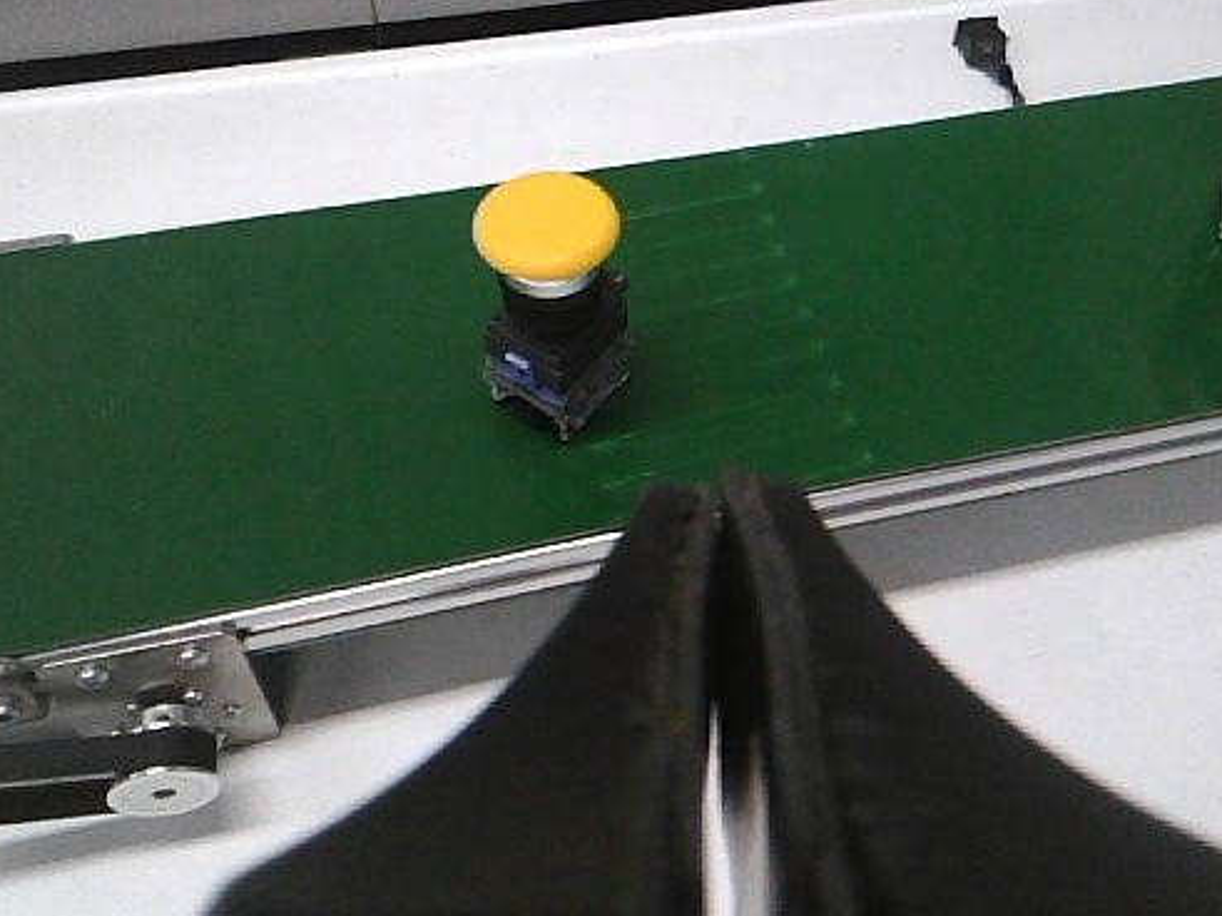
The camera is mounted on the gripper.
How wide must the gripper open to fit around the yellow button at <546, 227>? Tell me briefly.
Around 0.04 m across.
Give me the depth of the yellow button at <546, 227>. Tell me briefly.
That's 0.31 m.
